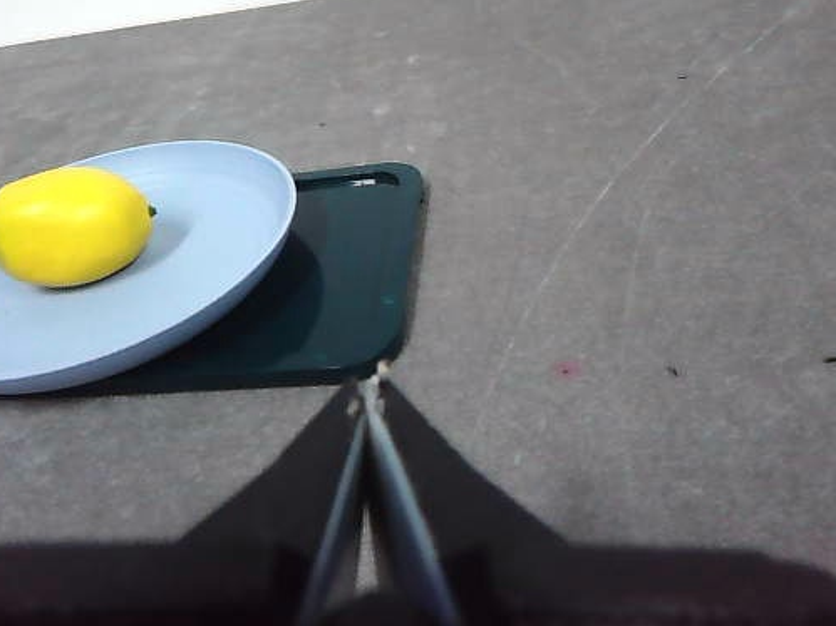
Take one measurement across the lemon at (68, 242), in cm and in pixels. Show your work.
Actual size ≈ 5.6 cm
Edges: (52, 169), (78, 284)
Size in pixels = √((78 - 52)² + (284 - 169)²) = 118 px
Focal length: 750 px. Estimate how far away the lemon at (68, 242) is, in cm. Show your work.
Depth = focal length × actual size / size in pixels = 750 × 5.6 / 118 = 35.6 cm
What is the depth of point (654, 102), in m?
0.444
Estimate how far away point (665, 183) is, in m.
0.374
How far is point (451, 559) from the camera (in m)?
0.071
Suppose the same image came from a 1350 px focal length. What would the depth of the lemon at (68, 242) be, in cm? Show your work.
Depth = focal length × actual size / size in pixels = 1350 × 5.6 / 118 = 64.1 cm
